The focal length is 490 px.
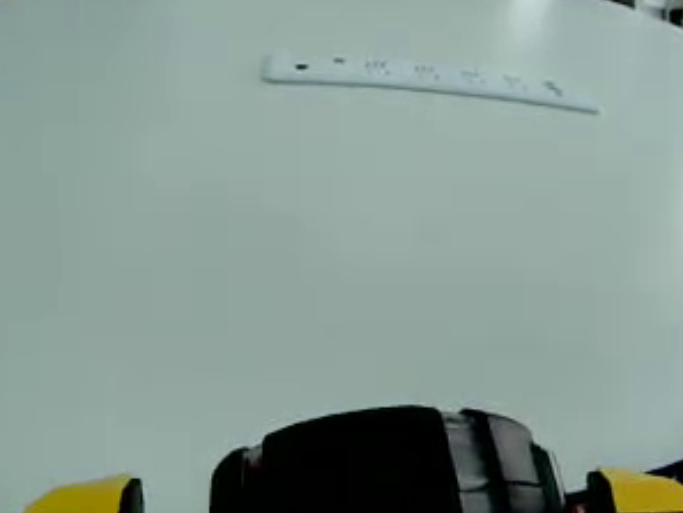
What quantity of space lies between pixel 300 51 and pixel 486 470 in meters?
0.378

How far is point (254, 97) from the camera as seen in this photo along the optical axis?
327 mm

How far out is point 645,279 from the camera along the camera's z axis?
241mm

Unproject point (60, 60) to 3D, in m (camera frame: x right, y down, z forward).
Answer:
(-0.249, -0.166, 0.355)

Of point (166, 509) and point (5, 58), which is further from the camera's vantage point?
point (5, 58)

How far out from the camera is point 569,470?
0.533 ft

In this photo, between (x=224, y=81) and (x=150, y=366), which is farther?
(x=224, y=81)

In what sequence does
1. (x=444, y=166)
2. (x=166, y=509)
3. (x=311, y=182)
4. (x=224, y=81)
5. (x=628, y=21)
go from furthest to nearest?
(x=628, y=21), (x=224, y=81), (x=444, y=166), (x=311, y=182), (x=166, y=509)

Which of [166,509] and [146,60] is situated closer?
[166,509]

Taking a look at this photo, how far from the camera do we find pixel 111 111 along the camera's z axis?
301 millimetres

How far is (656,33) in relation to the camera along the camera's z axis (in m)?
0.728

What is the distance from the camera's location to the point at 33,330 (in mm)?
182

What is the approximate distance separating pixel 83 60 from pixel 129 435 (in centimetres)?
33.5

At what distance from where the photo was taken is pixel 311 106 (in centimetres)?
32.5

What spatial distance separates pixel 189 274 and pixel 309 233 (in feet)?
0.201

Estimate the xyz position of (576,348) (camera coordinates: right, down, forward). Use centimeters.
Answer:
(10.7, 4.3, 20.5)

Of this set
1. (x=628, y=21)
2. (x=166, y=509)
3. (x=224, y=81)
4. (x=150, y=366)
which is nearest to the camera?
(x=166, y=509)

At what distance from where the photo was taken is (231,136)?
0.953 ft

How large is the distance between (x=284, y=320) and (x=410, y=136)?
0.544ft

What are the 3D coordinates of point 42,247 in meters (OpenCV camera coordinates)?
(-0.150, -0.003, 0.213)

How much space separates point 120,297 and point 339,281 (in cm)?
9.8

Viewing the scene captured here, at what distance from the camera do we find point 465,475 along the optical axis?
0.264 feet

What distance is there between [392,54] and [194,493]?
37.9cm
